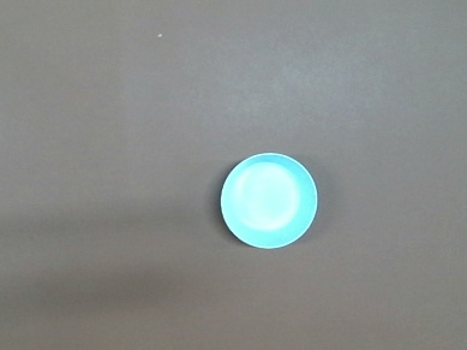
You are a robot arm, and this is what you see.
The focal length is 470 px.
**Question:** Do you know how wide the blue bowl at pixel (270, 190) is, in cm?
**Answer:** 12.2

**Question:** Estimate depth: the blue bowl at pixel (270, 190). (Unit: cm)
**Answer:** 61.4

